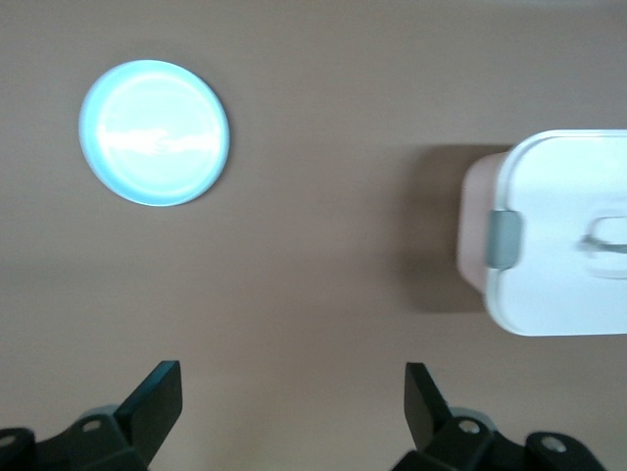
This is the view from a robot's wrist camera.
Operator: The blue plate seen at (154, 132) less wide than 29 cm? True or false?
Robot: True
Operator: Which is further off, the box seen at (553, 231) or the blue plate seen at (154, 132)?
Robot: The blue plate
